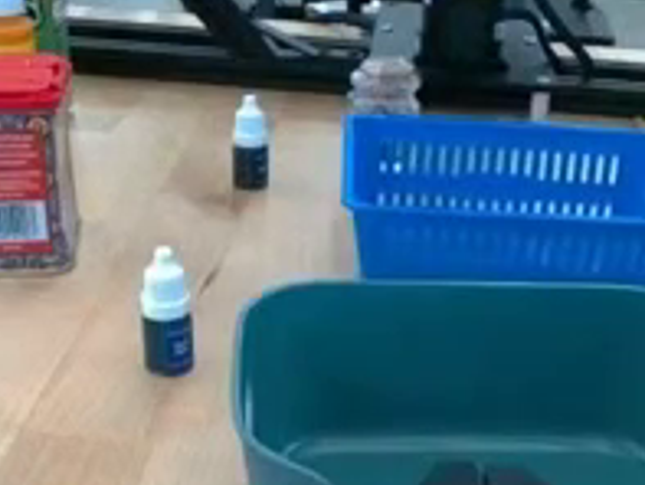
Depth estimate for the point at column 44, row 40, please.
Roughly 0.618m.

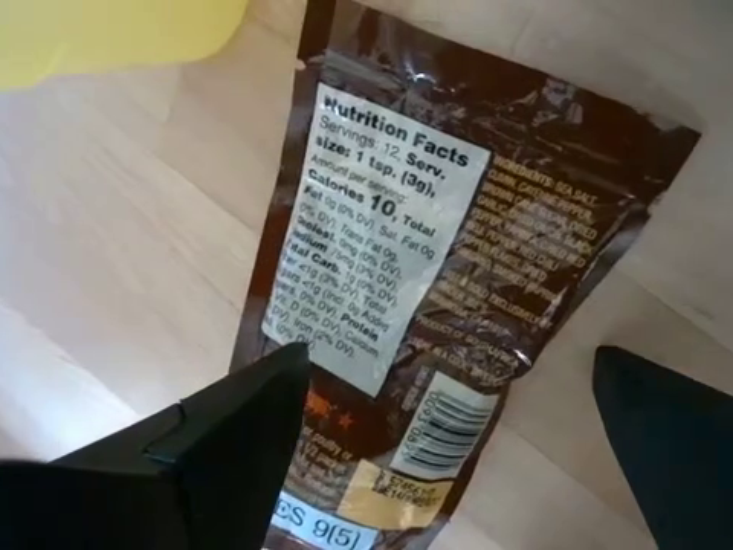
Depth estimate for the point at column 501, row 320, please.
Roughly 0.104m.

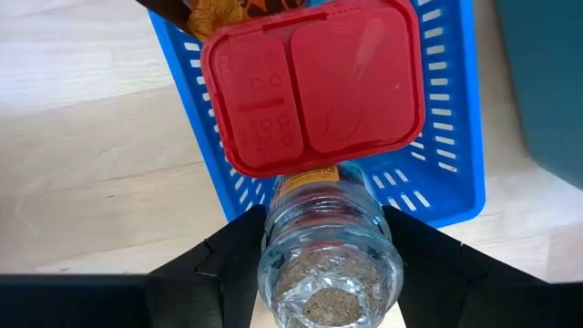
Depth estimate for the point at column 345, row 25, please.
Roughly 0.083m.

